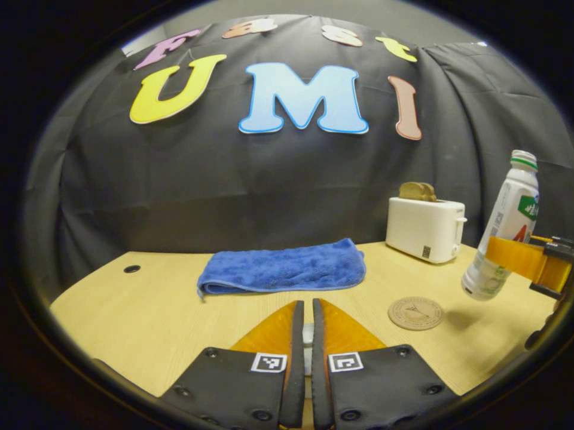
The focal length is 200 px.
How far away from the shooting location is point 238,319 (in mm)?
265

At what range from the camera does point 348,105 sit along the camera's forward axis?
50.8cm

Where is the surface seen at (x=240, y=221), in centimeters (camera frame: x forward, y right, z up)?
(56.8, -14.1, -2.3)

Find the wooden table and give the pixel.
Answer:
[131,322]

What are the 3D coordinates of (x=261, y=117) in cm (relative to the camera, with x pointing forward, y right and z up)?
(50.2, -8.3, 32.5)

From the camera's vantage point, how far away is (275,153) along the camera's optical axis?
1.739ft

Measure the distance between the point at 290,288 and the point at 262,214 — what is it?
0.913ft

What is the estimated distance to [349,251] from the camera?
455 mm

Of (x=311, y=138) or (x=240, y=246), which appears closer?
(x=311, y=138)

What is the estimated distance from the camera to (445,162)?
1.844ft

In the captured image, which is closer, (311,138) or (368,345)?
(368,345)

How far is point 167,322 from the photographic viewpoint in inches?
9.00

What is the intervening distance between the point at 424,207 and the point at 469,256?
0.260m

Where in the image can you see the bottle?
[505, 233]

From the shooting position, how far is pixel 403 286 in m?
0.315

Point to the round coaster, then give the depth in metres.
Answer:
(415, 313), 0.214 metres

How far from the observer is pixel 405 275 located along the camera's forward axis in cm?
36.1

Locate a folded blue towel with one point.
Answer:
[283, 269]

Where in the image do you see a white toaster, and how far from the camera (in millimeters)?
[426,230], 401 millimeters

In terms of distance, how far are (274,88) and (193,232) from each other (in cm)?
57.8

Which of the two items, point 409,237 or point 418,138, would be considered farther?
point 418,138

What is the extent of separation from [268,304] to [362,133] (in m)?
0.592
